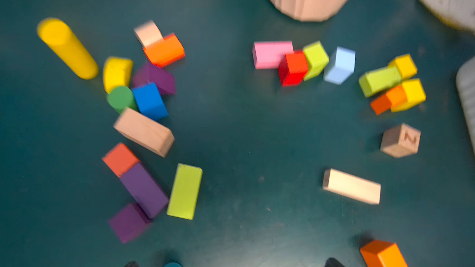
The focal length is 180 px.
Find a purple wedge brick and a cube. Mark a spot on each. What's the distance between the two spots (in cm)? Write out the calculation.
Purple wedge brick: pixel (143, 188), depth ~ 22.0 cm
Cube: pixel (339, 71), depth ~ 27.2 cm
Offset across the image ~ 30.6 cm
Depth offset = 27.2 - 22.0 = 5.2 cm
Straight-line distance = sqrt(offset across the image**2 + depth offset**2) = sqrt(30.6**2 + 5.2**2) = 31.0 cm
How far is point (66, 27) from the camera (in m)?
0.204
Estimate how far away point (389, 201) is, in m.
0.265
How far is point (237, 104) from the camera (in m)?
0.269
